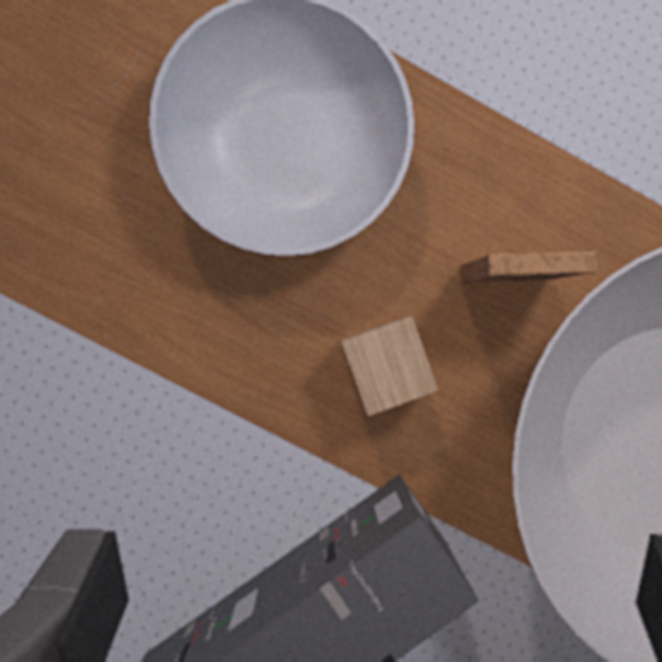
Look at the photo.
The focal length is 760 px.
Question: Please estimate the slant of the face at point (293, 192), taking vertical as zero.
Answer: roughly 87°

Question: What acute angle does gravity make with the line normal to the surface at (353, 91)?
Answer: roughly 38°

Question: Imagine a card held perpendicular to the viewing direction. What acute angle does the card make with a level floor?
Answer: roughly 1°

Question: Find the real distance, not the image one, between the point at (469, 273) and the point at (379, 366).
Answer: roughly 3.0 in

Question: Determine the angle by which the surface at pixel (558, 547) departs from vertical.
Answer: roughly 32°

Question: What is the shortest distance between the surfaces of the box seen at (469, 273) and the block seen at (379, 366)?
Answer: roughly 1.6 in

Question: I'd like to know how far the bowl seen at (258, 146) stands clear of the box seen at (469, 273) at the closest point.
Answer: roughly 2.3 in

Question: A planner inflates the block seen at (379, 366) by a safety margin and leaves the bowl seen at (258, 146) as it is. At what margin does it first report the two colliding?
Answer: roughly 2.0 in

